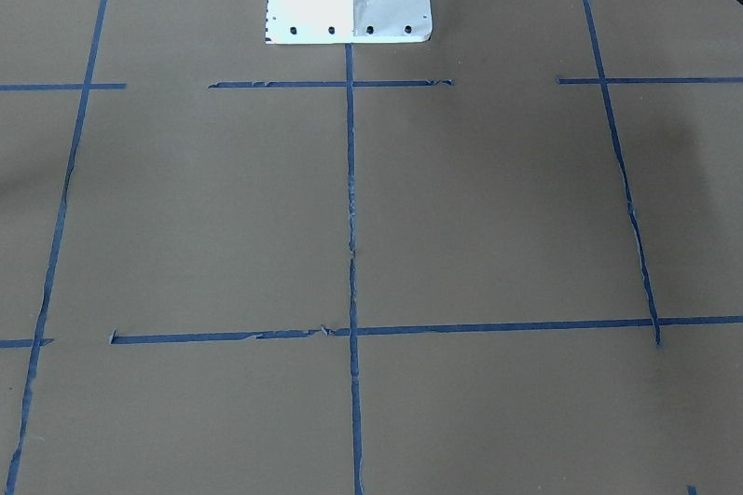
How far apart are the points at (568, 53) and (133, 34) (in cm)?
69.1
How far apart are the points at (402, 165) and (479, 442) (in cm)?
40.0
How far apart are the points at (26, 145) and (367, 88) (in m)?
0.502
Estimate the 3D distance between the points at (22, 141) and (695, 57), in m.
1.048
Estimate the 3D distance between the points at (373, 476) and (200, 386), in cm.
23.9
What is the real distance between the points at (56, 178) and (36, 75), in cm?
18.5
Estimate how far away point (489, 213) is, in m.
0.916
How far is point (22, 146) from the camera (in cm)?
92.4
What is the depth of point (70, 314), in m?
0.824
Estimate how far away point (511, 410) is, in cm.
80.3
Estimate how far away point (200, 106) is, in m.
0.966
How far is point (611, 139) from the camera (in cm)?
97.5
